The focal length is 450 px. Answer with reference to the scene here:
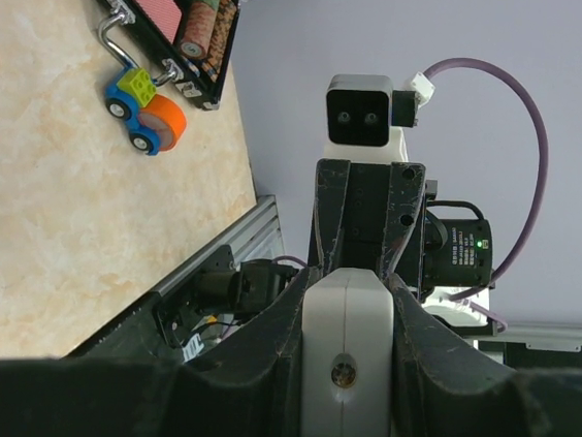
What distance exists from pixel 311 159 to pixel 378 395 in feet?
2.620

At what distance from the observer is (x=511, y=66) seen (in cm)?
68.5

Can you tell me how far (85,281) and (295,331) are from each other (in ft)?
1.508

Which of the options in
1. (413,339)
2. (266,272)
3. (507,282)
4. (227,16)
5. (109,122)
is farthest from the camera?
(507,282)

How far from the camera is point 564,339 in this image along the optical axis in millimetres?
823

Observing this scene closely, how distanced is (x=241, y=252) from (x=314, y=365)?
2.386ft

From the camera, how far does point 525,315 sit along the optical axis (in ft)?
2.760

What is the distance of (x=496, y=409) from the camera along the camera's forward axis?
0.042 meters

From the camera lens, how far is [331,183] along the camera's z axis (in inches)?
10.88

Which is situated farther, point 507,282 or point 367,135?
point 507,282

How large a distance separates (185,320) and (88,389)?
0.630 m

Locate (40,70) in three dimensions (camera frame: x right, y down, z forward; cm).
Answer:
(-23.4, -13.9, 45.3)

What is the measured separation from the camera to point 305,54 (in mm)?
787

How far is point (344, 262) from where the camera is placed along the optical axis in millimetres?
279

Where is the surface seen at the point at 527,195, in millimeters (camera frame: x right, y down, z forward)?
(424, -41, 753)

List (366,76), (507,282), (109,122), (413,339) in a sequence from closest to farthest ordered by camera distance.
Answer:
1. (413,339)
2. (366,76)
3. (109,122)
4. (507,282)

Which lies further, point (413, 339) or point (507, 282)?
point (507, 282)

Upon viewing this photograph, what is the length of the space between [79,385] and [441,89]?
782mm

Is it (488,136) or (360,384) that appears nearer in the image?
(360,384)

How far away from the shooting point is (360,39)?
0.748m

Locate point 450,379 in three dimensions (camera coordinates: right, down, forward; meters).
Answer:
(0.023, 0.024, 0.063)

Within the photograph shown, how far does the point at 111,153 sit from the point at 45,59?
0.376 ft

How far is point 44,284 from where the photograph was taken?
45.3cm
